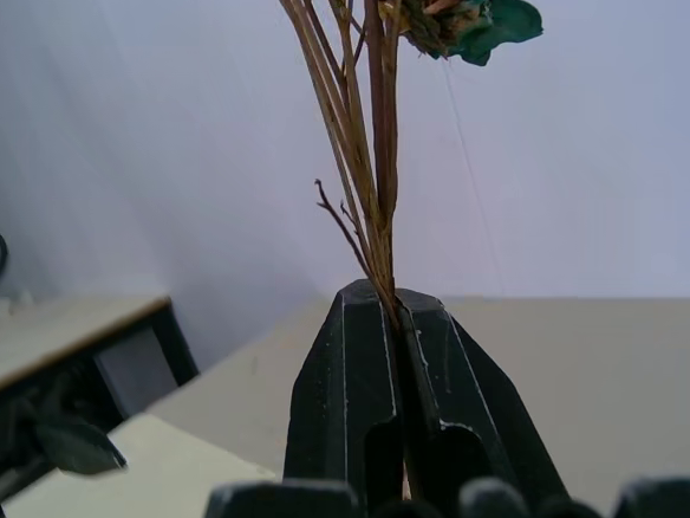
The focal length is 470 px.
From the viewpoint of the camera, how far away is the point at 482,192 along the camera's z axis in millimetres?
625

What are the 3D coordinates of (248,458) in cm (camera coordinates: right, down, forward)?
(-10.7, 22.1, 51.9)

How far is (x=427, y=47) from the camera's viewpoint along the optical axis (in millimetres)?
104

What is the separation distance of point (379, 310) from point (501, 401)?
2.3cm

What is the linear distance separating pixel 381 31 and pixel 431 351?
63 mm

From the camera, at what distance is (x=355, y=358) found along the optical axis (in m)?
0.067

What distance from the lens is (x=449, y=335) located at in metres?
0.073

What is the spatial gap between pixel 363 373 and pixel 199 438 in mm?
605

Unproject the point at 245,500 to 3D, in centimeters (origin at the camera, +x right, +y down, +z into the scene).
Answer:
(-1.0, 2.5, 4.8)

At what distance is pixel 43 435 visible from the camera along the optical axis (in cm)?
22.3

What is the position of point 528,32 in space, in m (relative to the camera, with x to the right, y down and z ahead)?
(0.045, -0.055, 0.112)

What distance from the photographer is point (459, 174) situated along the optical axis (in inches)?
25.02

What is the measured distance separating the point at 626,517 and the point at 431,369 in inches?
1.07

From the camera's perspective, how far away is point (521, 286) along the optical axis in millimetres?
646

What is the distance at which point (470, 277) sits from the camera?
2.263 feet

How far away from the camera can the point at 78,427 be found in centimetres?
22.1

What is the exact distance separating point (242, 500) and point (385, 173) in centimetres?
5.9
